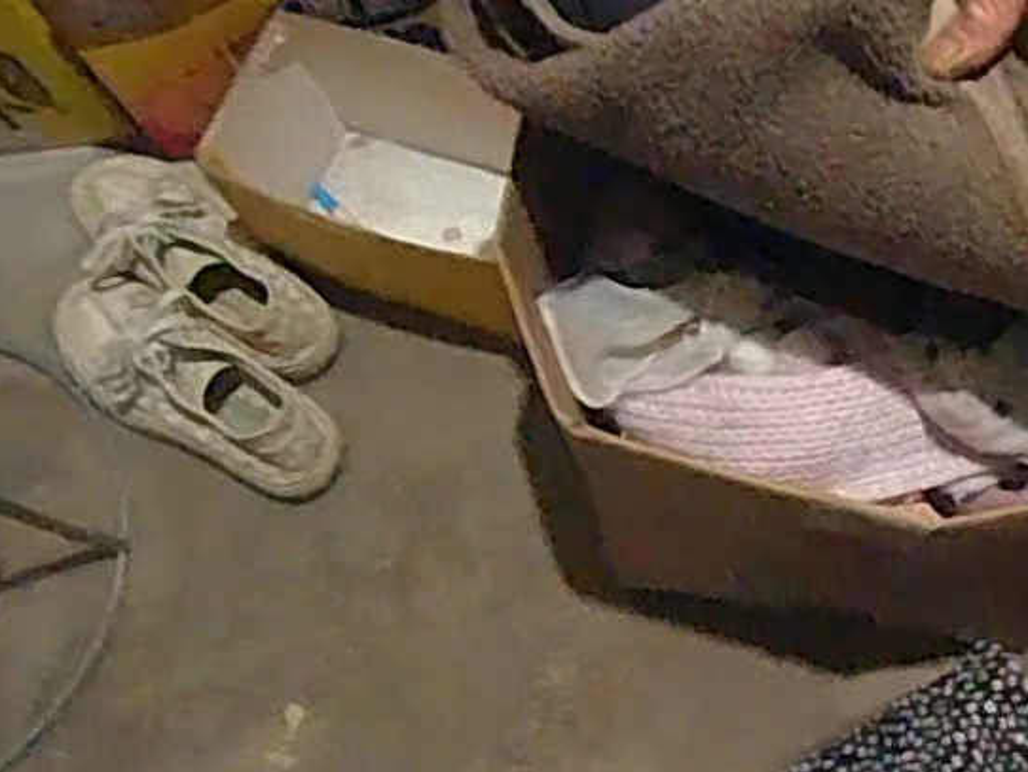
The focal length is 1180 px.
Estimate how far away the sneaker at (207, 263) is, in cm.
84.3
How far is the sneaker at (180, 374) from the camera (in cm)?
81.7
